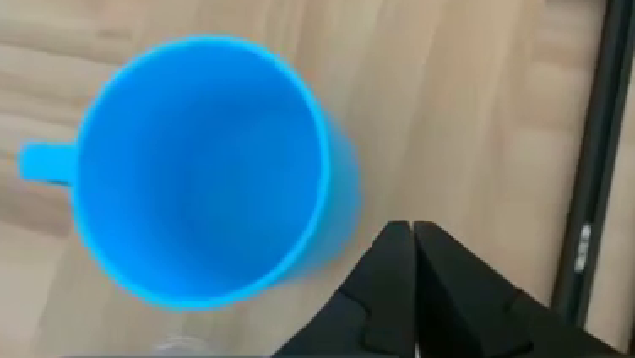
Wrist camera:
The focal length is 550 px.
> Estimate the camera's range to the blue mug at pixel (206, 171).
25.3 centimetres.
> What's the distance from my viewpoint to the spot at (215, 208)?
25.4 centimetres.
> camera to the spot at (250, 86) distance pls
21.3 centimetres.
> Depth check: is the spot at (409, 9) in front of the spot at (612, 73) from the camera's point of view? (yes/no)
Yes.
